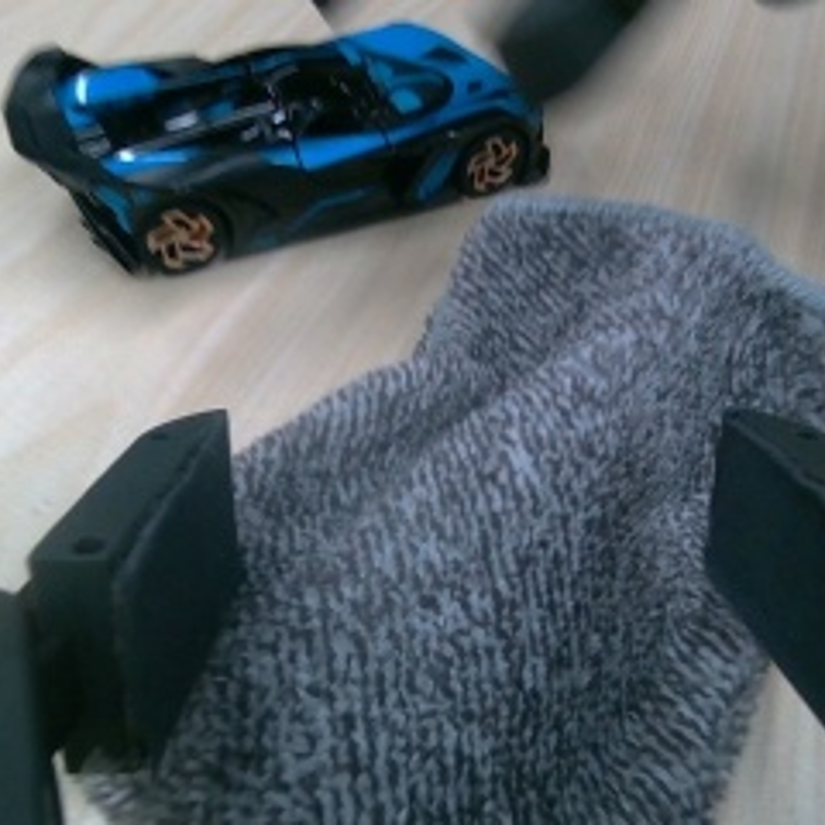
Question: Which side of the car would you tap to send it away from the middle of the picture, right or left?
Answer: Right.

Question: Hooking the car and towing it rightward across the picture would take it which way, away from the centre or toward the centre?
Answer: Toward the centre.

